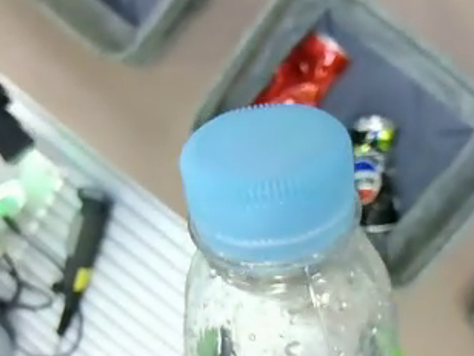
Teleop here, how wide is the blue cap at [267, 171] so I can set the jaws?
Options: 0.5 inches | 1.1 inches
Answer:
1.1 inches
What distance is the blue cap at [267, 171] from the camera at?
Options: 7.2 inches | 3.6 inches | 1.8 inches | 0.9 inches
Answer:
3.6 inches
